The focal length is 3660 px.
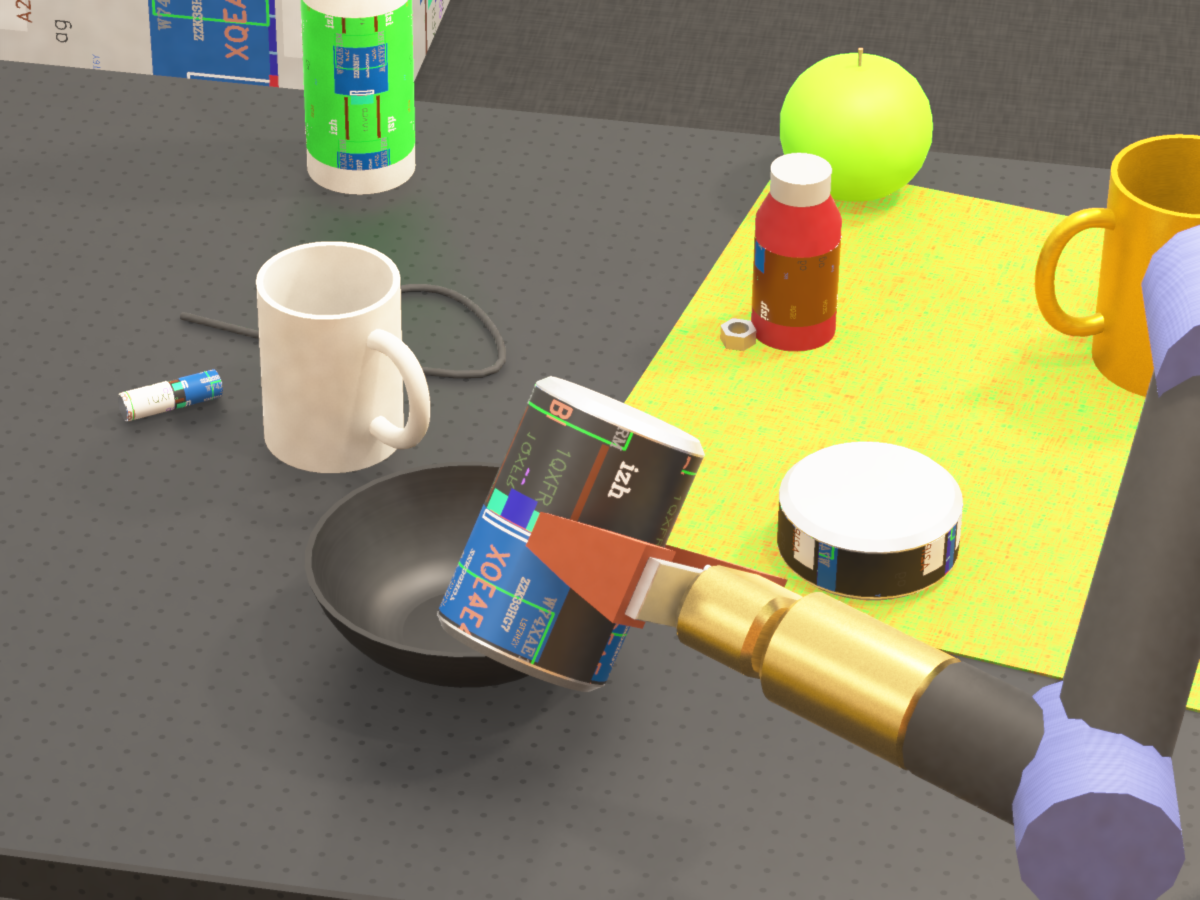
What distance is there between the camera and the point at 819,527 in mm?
1668

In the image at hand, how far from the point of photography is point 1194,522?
1.360 meters

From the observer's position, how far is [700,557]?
1489 millimetres

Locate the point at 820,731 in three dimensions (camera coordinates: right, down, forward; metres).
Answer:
(0.097, 0.124, 1.606)

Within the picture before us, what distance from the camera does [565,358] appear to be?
1.844 m

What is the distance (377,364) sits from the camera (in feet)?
5.696

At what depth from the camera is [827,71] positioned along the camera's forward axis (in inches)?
76.20

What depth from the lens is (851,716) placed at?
1.383 metres

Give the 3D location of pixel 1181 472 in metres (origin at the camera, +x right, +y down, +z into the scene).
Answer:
(0.217, 0.008, 1.365)

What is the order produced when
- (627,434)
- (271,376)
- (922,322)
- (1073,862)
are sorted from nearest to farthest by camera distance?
(1073,862), (627,434), (271,376), (922,322)

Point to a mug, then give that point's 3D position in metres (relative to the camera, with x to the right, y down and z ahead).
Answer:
[336, 359], at (-0.124, -0.043, 1.723)

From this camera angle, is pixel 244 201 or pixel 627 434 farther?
pixel 244 201

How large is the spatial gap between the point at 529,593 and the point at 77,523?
0.358m

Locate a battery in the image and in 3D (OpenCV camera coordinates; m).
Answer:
(170,395), at (-0.211, -0.027, 1.793)

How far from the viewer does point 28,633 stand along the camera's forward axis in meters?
1.657

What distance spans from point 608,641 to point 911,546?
24.8 cm

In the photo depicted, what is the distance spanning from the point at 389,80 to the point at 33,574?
38.3 centimetres

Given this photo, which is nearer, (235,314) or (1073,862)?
(1073,862)

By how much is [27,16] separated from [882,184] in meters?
1.728
